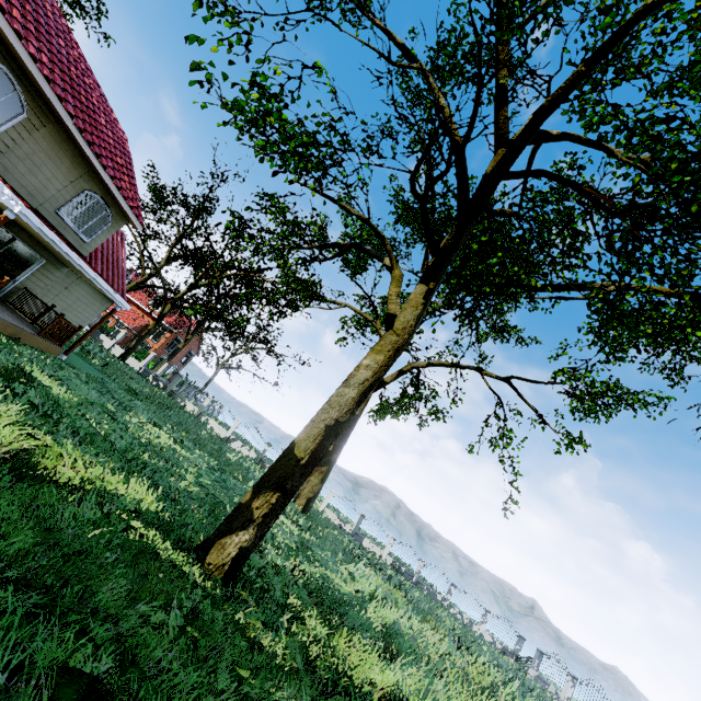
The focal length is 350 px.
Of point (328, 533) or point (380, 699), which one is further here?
point (328, 533)

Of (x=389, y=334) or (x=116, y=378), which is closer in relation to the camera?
(x=389, y=334)

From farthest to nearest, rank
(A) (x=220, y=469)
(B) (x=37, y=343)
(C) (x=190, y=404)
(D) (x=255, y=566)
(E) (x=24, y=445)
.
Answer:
(C) (x=190, y=404) > (A) (x=220, y=469) > (B) (x=37, y=343) > (D) (x=255, y=566) > (E) (x=24, y=445)

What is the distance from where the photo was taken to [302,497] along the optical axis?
2069 cm

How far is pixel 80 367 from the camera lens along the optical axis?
1491cm

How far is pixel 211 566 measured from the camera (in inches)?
226

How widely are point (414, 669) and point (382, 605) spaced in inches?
217

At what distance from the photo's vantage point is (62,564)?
355 centimetres

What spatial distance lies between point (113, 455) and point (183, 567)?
3579 millimetres

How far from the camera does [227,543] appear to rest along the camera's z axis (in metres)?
5.91

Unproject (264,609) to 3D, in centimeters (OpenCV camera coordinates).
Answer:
(-144, 433, 586)

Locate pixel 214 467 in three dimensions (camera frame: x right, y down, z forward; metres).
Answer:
(-5.81, 4.97, 14.92)

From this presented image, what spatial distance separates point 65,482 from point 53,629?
2.54 meters

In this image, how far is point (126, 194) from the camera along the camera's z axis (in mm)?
14906

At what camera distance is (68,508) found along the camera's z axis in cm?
450

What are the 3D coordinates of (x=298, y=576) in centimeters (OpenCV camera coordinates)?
(-132, 574, 889)

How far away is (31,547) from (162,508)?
3.67m

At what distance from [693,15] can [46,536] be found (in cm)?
1527

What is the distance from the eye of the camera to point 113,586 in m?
3.63

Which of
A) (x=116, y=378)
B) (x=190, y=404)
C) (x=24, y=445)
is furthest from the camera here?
(x=190, y=404)

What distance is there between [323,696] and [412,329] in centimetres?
662

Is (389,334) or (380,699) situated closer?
(380,699)

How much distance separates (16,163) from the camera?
36.4 feet
